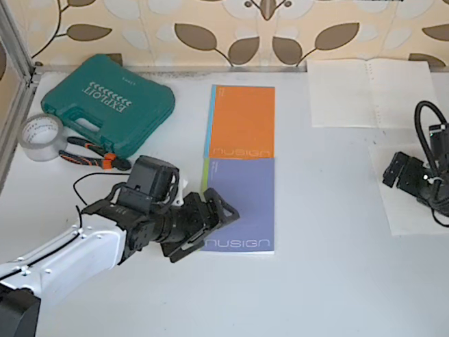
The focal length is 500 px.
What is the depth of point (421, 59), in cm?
122.8
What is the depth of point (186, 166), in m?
1.05
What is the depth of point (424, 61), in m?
1.24
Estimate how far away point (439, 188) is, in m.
0.74
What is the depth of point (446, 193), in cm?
74.5
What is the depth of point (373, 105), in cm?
115.5
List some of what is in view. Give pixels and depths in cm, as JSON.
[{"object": "green plastic tool case", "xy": [100, 101], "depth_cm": 110.6}, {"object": "orange black pliers", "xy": [106, 161], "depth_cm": 105.1}, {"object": "clear tape roll", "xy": [43, 136], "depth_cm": 110.3}]
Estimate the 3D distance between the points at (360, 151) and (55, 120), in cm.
65.8
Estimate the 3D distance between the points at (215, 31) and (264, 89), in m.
0.18
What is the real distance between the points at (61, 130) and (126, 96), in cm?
15.5
